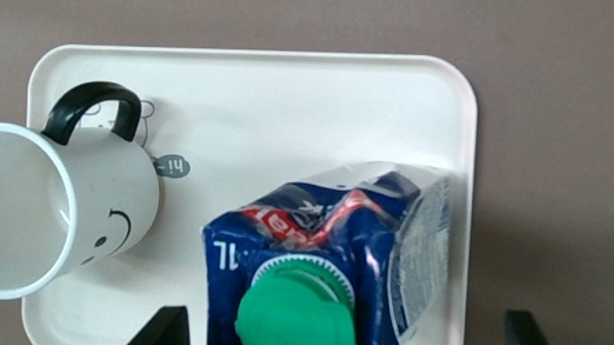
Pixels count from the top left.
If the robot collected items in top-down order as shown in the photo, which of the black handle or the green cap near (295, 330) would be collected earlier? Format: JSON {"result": "the black handle"}
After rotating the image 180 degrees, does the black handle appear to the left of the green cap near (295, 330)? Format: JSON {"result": "no"}
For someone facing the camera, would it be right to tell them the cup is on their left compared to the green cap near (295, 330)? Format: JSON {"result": "no"}
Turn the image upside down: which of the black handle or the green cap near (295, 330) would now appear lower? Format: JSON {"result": "the black handle"}
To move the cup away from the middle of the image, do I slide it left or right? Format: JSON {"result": "left"}
